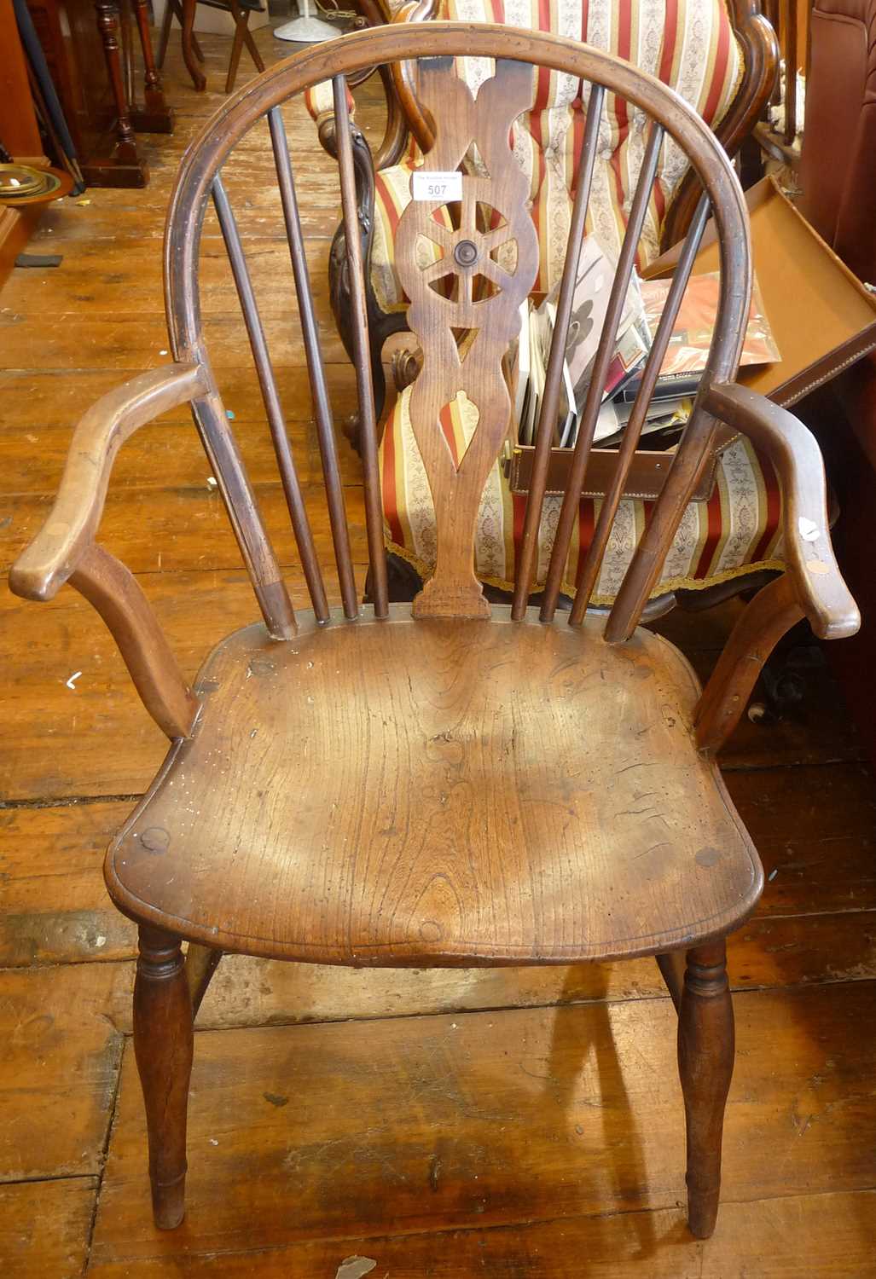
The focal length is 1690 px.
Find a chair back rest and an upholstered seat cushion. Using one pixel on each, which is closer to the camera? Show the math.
Chair back rest: at (456, 309), depth ≈ 151.8 cm
Upholstered seat cushion: at (499, 526), depth ≈ 183.1 cm
Depths: 151.8 < 183.1
Closer: chair back rest
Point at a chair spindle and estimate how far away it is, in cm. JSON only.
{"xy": [362, 355], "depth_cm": 152.6}
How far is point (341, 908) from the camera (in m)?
1.34
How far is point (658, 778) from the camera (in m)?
1.45
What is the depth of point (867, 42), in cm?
178.9
